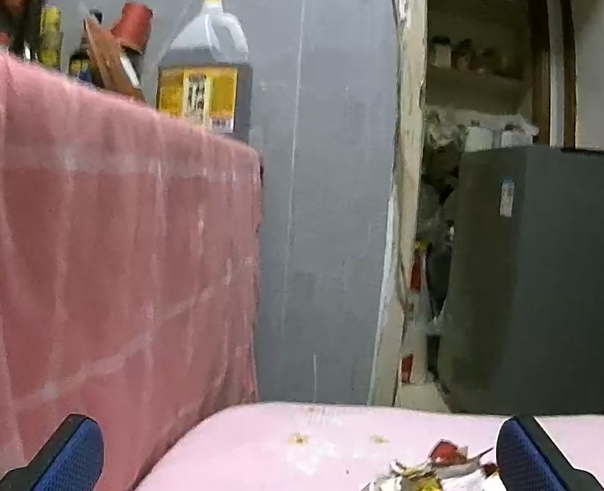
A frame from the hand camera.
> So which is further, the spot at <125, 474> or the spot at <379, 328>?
The spot at <379, 328>.
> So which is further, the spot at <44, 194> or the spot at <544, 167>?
The spot at <544, 167>.
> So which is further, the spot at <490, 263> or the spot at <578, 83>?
The spot at <578, 83>.
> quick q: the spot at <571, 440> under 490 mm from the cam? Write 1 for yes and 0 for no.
1
